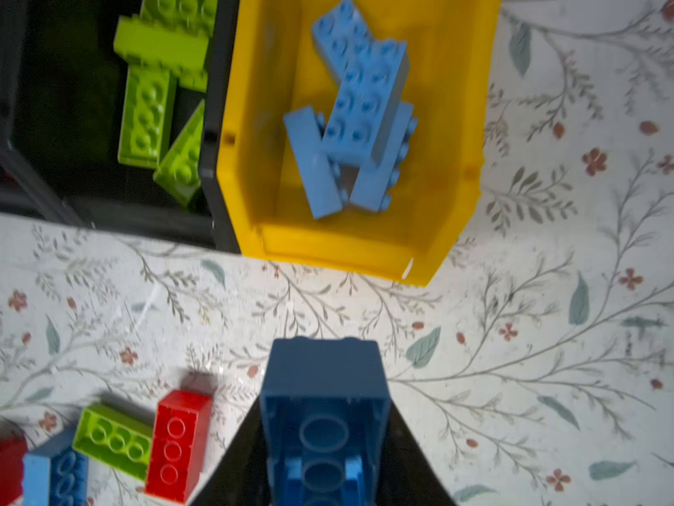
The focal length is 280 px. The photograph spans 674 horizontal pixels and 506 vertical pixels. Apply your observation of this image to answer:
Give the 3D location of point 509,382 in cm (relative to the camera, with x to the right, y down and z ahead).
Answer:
(12.4, 8.6, 20.9)

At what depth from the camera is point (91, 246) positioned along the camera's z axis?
0.720 feet

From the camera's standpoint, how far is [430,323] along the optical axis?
21.1 centimetres

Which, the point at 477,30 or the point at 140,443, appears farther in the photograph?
the point at 140,443

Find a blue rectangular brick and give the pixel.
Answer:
(323, 394)

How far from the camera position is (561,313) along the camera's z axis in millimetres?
207

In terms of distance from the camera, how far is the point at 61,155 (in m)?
0.163

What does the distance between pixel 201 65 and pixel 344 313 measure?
0.184 m

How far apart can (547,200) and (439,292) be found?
0.097 meters

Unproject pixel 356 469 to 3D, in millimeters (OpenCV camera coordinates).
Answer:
(5, 55, 79)

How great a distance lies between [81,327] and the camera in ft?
0.726

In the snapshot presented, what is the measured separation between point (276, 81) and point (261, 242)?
0.092 metres

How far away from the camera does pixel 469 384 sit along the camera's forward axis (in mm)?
211

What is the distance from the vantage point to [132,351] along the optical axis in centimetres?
22.0

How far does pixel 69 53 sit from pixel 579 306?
363 mm

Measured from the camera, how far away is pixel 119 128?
0.202 metres

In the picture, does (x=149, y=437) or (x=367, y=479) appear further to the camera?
(x=149, y=437)

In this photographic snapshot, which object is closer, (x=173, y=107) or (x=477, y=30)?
(x=477, y=30)
